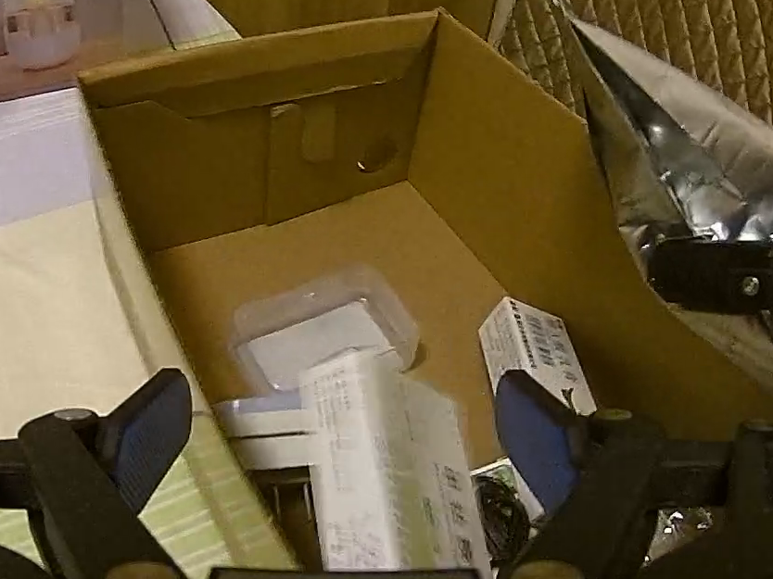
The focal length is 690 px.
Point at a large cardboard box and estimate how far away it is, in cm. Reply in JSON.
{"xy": [268, 162], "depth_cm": 38.8}
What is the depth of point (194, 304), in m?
0.370
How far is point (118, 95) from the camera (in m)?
0.312
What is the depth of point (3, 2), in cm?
44.0
